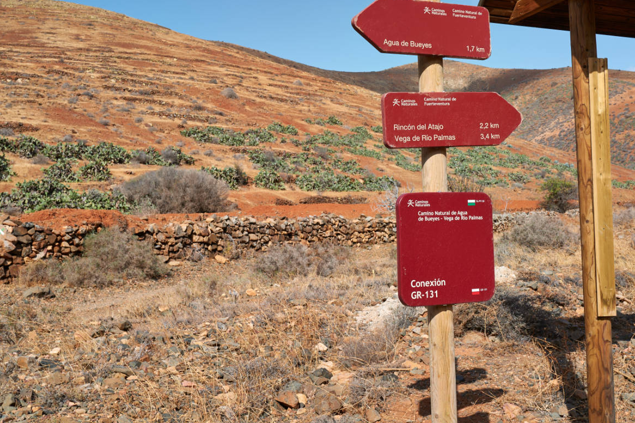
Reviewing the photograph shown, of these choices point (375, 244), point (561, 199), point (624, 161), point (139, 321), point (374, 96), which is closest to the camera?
point (139, 321)

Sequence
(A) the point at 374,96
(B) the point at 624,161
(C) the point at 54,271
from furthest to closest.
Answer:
(A) the point at 374,96
(B) the point at 624,161
(C) the point at 54,271

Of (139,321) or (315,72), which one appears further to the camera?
(315,72)

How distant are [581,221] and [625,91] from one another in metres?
62.3

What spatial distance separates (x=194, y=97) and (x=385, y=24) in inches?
1472

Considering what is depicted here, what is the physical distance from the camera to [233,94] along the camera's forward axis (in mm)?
40563

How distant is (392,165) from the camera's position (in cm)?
3129

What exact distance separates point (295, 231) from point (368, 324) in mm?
7710

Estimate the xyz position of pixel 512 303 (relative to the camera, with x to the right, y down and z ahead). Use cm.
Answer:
(226, 107, 680)

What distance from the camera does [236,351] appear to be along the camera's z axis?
6521 millimetres

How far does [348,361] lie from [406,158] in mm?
28768

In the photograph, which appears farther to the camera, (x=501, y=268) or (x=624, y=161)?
(x=624, y=161)

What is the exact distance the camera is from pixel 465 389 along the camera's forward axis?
5243 mm

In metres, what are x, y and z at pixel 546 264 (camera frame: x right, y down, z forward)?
(3.88, 0.89, 9.85)

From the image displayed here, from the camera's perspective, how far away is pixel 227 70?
49299 mm

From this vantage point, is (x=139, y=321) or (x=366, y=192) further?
(x=366, y=192)

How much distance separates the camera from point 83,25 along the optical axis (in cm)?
5563

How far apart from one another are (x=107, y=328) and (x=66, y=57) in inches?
1584

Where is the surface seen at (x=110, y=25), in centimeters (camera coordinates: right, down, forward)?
(-2043, -1840, 5781)

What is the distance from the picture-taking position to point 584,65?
380 centimetres

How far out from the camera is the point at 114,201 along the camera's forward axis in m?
16.6

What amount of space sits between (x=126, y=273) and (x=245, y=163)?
50.6 feet

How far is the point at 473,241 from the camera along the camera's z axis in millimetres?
3107
